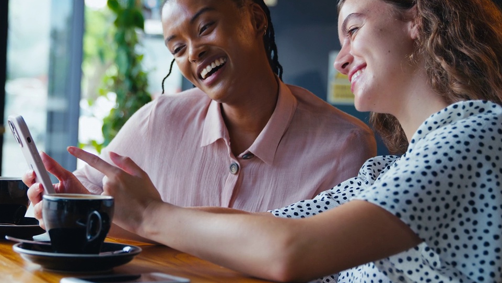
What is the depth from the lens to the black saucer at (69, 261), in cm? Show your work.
Opposite edges: (15, 251), (141, 250)
Physical span across the line of sight ≈ 18.1 cm
Span in pixels = √((141 − 15)² + (251 − 250)²) = 126 px
Focal length ≈ 680 px
Distance from the camera = focal length × physical span ÷ span in pixels = 680 × 18.1 ÷ 126 = 97.7 cm
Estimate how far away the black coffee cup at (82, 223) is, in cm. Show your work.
Opposite edges: (42, 215), (113, 215)
Physical span across the line of sight ≈ 10.2 cm
Span in pixels = 113 − 42 = 71 px
Distance from the camera = focal length × physical span ÷ span in pixels = 680 × 10.2 ÷ 71 = 97.7 cm
